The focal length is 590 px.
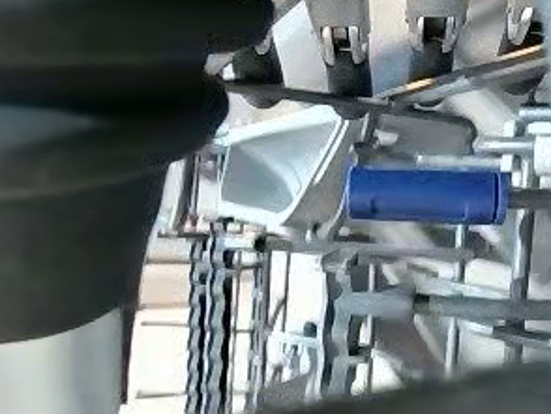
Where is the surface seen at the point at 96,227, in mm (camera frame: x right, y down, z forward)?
(-22, 3, 78)

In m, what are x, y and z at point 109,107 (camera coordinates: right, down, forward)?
(-0.019, -0.011, 0.073)

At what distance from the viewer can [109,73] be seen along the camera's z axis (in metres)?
0.07

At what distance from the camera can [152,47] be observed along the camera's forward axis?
6.9cm

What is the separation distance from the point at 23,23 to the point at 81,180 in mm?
17

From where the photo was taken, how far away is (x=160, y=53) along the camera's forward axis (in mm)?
69

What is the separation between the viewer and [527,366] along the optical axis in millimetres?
56

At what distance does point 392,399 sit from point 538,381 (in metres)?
0.01

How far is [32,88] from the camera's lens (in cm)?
7.1

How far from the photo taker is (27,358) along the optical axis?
0.09 metres

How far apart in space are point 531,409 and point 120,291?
5.9 centimetres

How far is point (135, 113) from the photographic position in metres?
0.07

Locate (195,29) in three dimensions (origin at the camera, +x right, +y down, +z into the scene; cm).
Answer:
(-0.8, -1.9, 6.9)

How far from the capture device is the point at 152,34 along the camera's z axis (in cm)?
6.9

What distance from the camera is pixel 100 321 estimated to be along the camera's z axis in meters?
0.09
